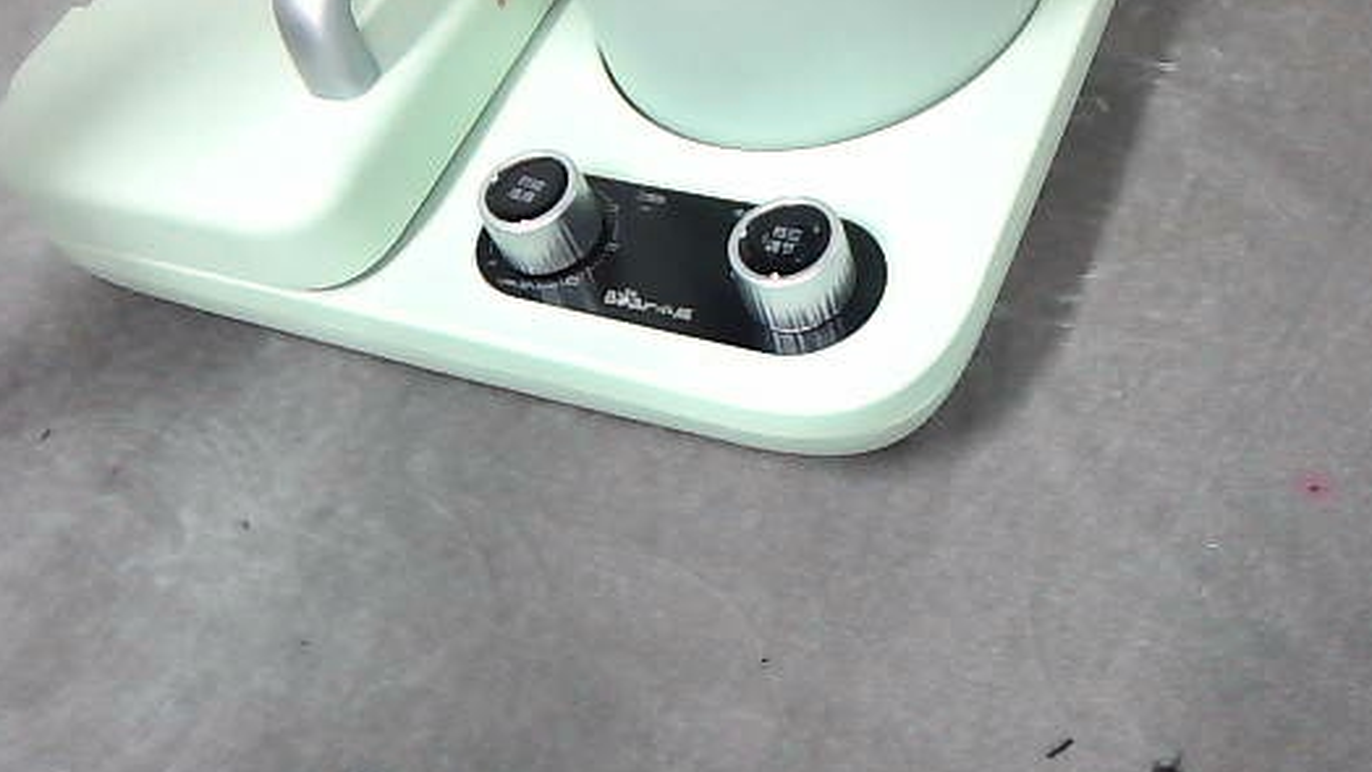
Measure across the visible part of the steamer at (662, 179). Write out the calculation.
True size ≈ 34.4 cm
Endpoints: (3, 179), (1043, 179)
Size in pixels = 1043 - 3 = 1040 px
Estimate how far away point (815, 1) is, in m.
0.32
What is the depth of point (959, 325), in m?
0.33
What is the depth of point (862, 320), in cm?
33.2
